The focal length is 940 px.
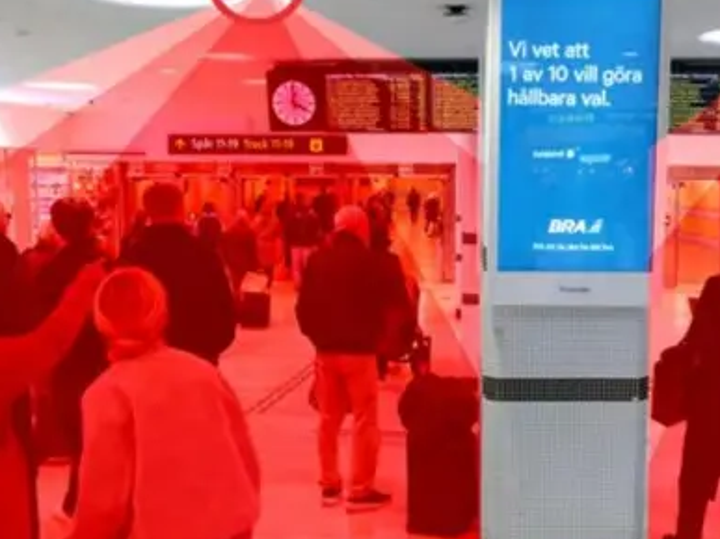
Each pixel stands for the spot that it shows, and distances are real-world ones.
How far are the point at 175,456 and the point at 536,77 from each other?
8.17 ft

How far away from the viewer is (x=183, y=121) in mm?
13152

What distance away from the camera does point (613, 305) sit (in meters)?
4.22

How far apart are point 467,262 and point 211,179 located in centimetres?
746

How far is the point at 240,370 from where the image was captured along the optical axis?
30.9ft

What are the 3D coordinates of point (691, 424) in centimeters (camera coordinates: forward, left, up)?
(440, -159, -75)

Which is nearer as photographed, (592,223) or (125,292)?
(125,292)

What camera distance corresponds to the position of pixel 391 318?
17.9ft

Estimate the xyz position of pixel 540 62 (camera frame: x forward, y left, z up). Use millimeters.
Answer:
(4173, -814, 937)

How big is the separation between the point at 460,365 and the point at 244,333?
357cm

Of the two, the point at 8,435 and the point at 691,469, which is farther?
the point at 691,469

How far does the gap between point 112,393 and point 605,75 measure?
106 inches

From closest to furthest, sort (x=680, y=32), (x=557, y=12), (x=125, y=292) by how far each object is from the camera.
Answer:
(x=125, y=292) < (x=557, y=12) < (x=680, y=32)

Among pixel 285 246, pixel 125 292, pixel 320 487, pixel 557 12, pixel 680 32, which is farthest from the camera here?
pixel 285 246

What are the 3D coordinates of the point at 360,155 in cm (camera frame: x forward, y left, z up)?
(1360, -1, 165)

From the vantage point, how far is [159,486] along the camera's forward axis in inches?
99.4

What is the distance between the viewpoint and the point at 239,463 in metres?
2.66

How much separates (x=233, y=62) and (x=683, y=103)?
176 inches

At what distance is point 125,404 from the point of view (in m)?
2.53

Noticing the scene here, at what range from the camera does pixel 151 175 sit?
1446 centimetres

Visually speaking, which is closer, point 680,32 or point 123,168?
point 680,32

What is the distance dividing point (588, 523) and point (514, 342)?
3.05ft

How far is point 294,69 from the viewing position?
8111 mm
